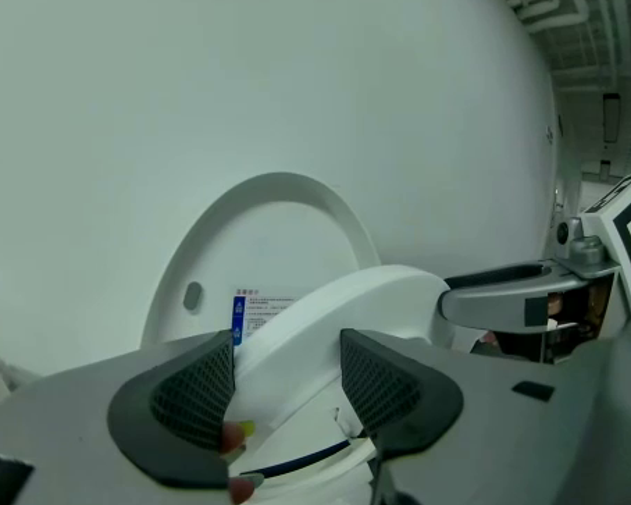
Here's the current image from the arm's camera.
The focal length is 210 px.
<question>Point to the toilet seat. If it isn't there, say "can't see it".</question>
<answer>(327,316)</answer>
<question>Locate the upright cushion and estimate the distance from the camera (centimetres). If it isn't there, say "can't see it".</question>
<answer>can't see it</answer>
<question>What is the depth value of the spot at (464,155)? Measure in centimetres. Round it.</question>
<answer>56 cm.</answer>
